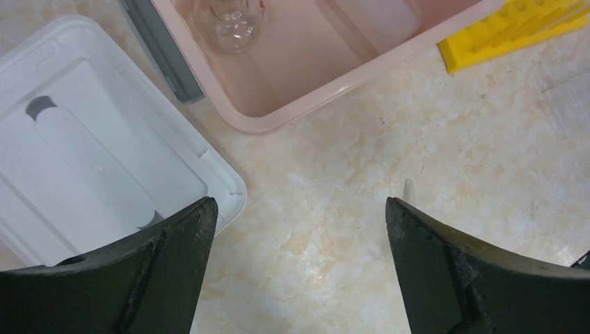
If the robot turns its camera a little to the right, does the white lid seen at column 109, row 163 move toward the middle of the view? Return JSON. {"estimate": "no"}
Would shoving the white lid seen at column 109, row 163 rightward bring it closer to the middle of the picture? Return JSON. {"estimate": "yes"}
